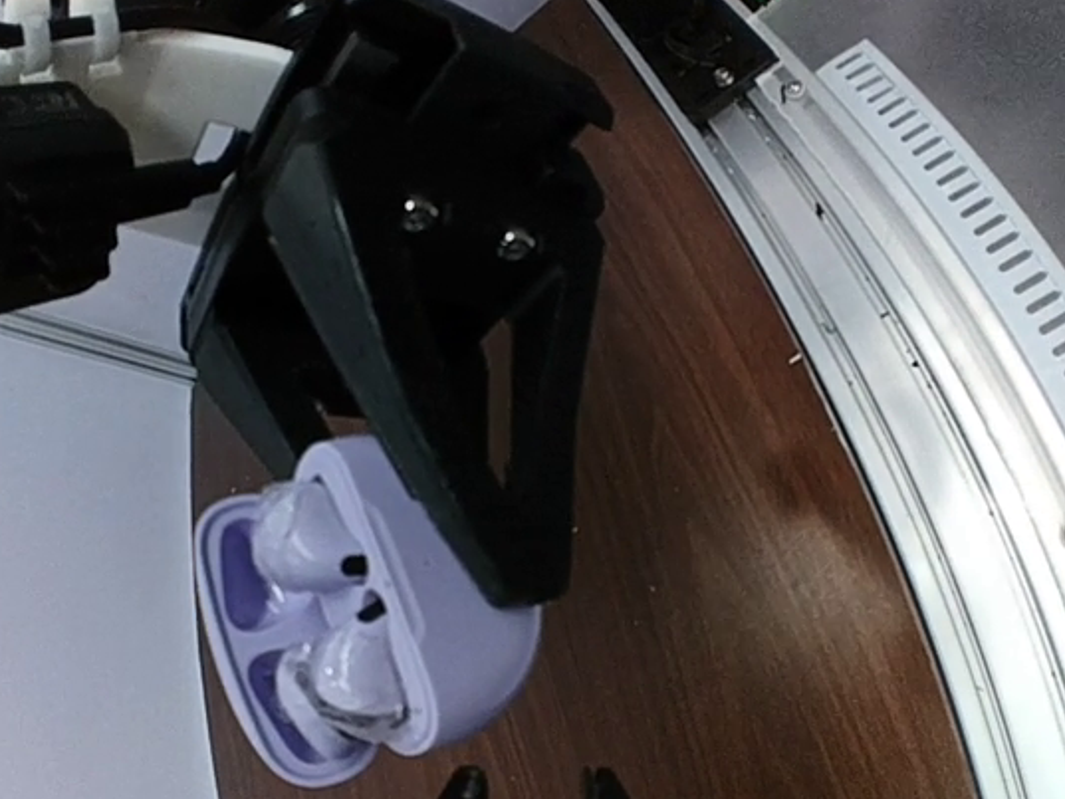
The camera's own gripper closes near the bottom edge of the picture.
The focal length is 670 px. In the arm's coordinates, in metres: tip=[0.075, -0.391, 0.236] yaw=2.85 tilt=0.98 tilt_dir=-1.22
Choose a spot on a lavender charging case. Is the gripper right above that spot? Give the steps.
Lavender charging case: at (463, 653)
Going straight down, the gripper lands at: (873, 689)
Error right in the image ≈ 0.002 m
Error up in the image ≈ 0.022 m
Image right, in the arm's axes = (cos(yaw), sin(yaw)) = (cos(2.85), sin(2.85)) = (-0.958, 0.287)
Image up, in the arm's axes = (-sin(yaw), cos(yaw)) = (-0.287, -0.958)
Move = error right · image right + error up · image up = 0.002 · (-0.958, 0.287) + 0.022 · (-0.287, -0.958) = (-0.008, -0.021) m
Target = tip + move = (0.075, -0.391) + (-0.008, -0.021) = (0.067, -0.412) m
Distance to move = √((-0.008)² + (-0.021)²) = 0.022 m
Lined up (within 0.02 m)? 0.022 ≥ 0.02, so no
